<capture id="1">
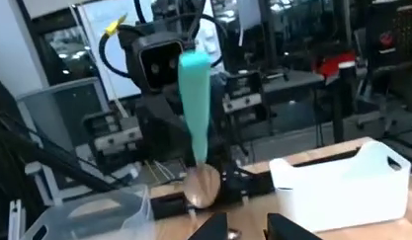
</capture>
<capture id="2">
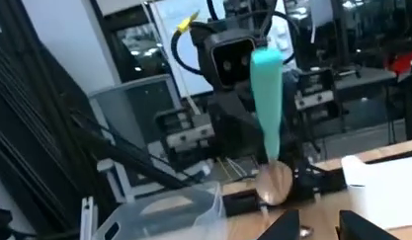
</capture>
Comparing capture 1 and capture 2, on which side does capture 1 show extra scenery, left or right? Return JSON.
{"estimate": "right"}

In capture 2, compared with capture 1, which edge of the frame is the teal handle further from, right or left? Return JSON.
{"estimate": "left"}

